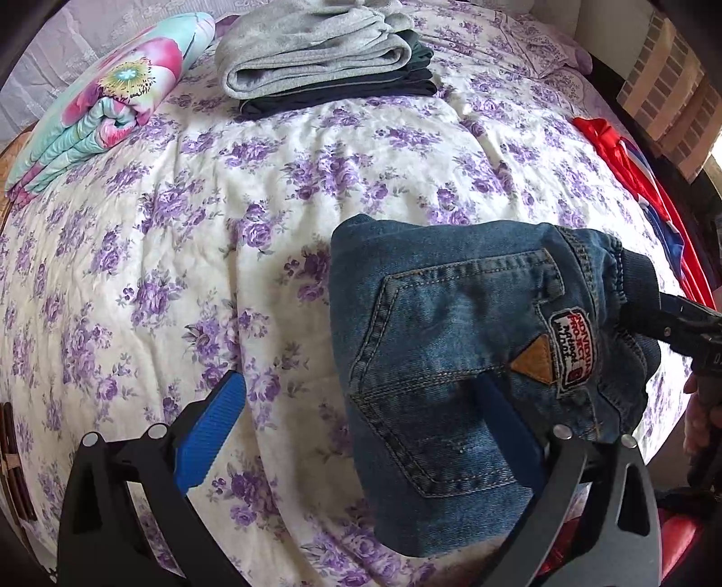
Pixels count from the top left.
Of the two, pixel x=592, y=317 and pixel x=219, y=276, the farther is pixel x=219, y=276.
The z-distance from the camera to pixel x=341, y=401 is 15.4cm.
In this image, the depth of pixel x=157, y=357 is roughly 15.0cm.
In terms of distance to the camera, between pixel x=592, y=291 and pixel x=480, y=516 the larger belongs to pixel x=592, y=291.
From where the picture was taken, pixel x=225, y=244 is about 18.7cm away.
